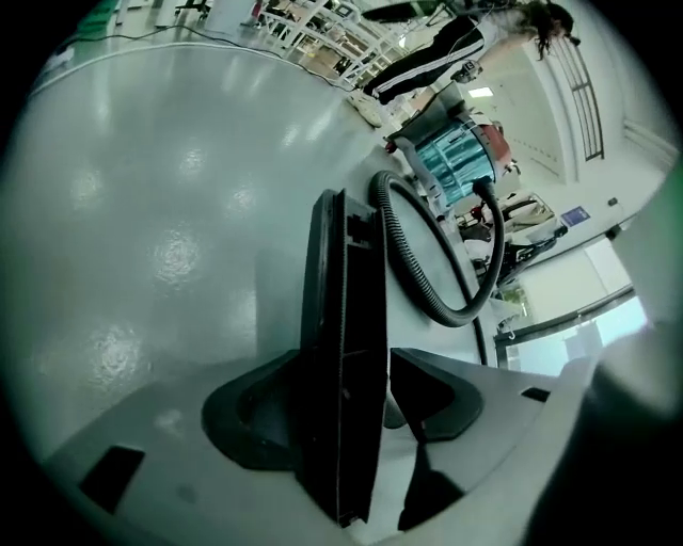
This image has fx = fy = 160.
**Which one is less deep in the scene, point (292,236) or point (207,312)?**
point (207,312)

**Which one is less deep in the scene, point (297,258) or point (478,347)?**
point (297,258)

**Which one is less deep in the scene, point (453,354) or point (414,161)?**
point (453,354)

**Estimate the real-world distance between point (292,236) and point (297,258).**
around 2.3 centimeters

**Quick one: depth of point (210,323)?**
around 8.1 centimeters

